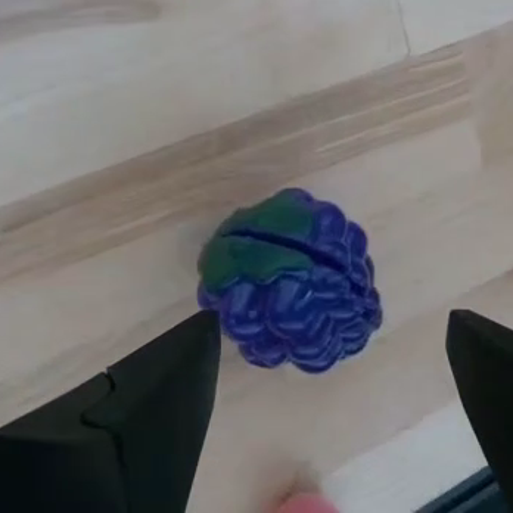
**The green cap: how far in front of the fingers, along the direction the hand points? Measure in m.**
0.020 meters

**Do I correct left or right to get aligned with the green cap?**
Left

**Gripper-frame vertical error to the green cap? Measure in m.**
0.011 meters up

